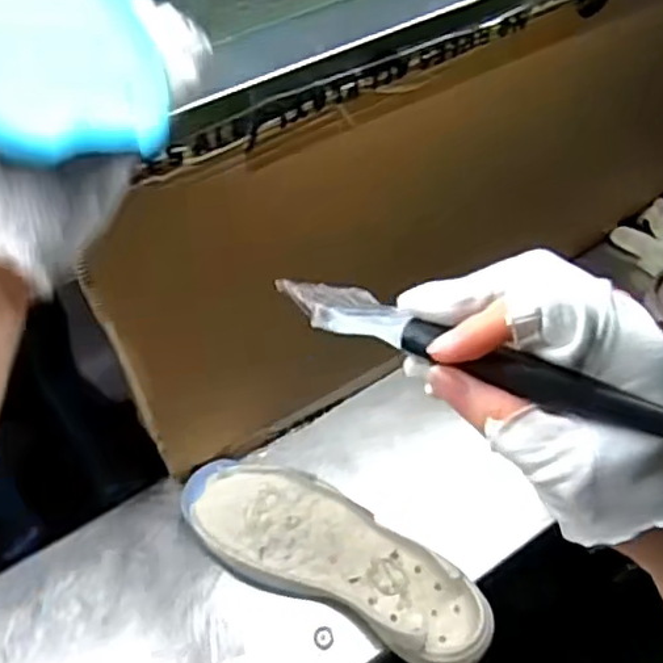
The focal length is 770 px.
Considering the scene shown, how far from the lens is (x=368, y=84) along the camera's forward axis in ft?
1.50

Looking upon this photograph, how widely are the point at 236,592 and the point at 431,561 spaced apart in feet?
0.56

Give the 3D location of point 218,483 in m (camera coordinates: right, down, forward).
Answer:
(-0.102, 0.138, 0.718)

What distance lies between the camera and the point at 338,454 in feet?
2.48

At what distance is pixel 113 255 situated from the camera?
2.158ft

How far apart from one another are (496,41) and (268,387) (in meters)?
0.38

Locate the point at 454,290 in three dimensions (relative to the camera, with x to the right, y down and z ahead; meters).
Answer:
(0.047, -0.016, 0.288)

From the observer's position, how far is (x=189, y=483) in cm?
71.9

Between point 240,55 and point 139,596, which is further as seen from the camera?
point 139,596

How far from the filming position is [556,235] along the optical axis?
0.86 metres

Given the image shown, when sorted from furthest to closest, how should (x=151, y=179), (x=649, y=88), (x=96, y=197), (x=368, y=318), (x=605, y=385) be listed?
1. (x=649, y=88)
2. (x=151, y=179)
3. (x=96, y=197)
4. (x=368, y=318)
5. (x=605, y=385)

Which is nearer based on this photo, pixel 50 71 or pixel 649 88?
pixel 50 71

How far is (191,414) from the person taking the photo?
0.71 meters

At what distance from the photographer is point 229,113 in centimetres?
42.0

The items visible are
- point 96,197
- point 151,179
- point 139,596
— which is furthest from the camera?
point 139,596

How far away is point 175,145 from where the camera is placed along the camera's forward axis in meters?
0.42

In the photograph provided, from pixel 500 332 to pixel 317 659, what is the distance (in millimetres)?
493

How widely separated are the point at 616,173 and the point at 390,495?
17.49 inches

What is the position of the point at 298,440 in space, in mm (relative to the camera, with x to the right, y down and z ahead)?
(-31, 106, 764)

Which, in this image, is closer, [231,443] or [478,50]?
[478,50]

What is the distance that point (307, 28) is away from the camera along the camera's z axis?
44.4 cm

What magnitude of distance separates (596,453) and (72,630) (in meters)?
0.55

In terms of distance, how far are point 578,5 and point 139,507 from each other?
575mm
